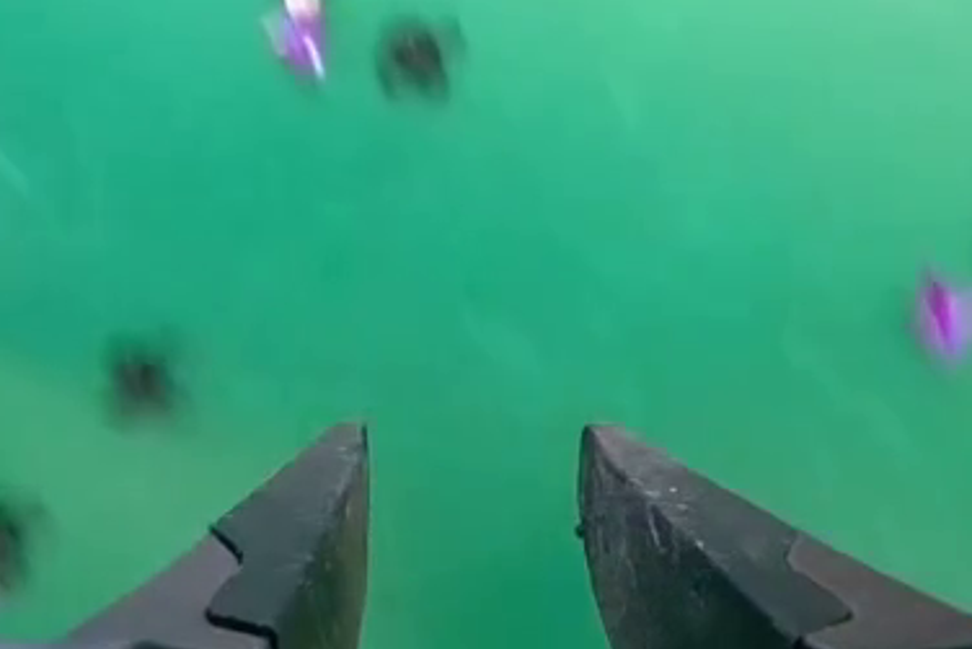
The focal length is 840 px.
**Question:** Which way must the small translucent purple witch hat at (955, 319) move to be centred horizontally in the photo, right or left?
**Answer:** left

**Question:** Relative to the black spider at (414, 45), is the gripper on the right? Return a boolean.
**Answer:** true

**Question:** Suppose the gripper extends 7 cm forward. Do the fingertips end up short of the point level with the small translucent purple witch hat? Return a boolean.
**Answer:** true

